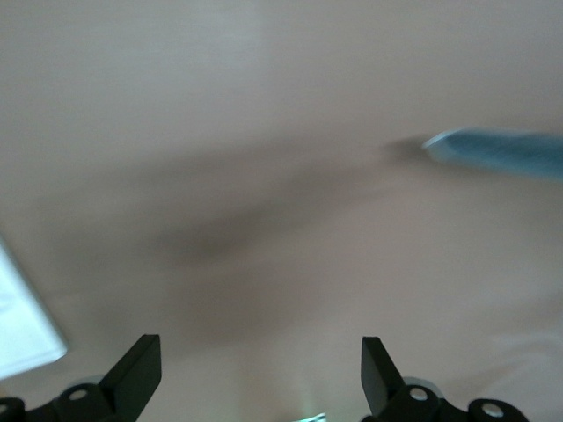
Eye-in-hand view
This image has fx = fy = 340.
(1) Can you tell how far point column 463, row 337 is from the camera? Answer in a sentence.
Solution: Point column 463, row 337 lies at roughly 63.9 cm from the camera.
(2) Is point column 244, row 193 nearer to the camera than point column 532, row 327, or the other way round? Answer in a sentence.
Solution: Between point column 532, row 327 and point column 244, row 193, the lens is nearest to point column 244, row 193.
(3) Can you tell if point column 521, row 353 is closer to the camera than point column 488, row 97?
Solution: No.
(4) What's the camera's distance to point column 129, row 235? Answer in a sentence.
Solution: Point column 129, row 235 sits 43.1 cm from the camera.
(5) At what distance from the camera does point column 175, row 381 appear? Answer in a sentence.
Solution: Point column 175, row 381 is at a depth of 53.3 cm.
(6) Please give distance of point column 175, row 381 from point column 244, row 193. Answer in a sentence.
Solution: Point column 175, row 381 and point column 244, row 193 sit about 32.7 cm from each other.
